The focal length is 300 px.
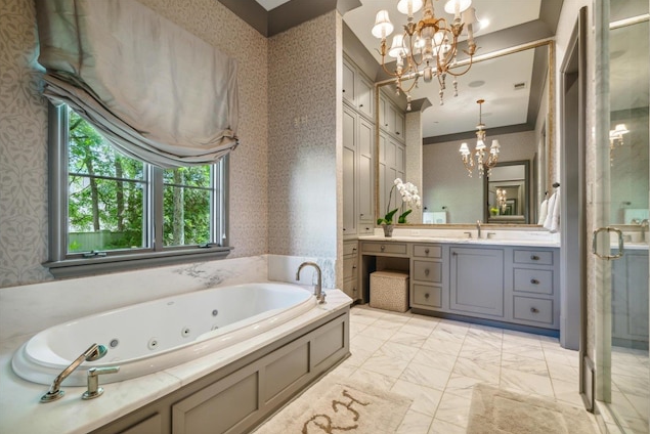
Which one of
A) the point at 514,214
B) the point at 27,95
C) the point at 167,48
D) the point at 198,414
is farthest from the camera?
the point at 514,214

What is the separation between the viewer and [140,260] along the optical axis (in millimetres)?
2005

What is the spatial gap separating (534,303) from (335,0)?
321cm

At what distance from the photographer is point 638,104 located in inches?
46.8

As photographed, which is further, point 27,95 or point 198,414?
point 27,95

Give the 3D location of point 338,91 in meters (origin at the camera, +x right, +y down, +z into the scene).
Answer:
(0.12, -1.16, 2.78)

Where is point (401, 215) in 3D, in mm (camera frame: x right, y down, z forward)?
(950, -20, 3736)

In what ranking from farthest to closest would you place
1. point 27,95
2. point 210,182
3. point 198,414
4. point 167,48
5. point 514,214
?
1. point 514,214
2. point 210,182
3. point 167,48
4. point 27,95
5. point 198,414

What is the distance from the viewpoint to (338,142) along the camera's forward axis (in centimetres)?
277

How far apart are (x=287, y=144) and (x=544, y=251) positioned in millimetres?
2506

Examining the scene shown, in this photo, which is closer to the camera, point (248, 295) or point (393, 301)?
point (248, 295)

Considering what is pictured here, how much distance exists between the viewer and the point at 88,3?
168cm

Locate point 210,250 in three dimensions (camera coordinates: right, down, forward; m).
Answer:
(-0.94, 0.27, 2.46)

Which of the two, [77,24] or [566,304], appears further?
[566,304]

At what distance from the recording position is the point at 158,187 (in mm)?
2160

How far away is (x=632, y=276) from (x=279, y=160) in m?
2.59

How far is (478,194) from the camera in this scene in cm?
330

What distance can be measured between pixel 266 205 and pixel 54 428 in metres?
2.35

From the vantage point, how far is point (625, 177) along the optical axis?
4.32 feet

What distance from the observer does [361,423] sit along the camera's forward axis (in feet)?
5.00

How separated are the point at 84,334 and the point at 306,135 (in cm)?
219

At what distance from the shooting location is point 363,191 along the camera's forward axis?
3611 mm

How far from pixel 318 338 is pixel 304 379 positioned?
25cm
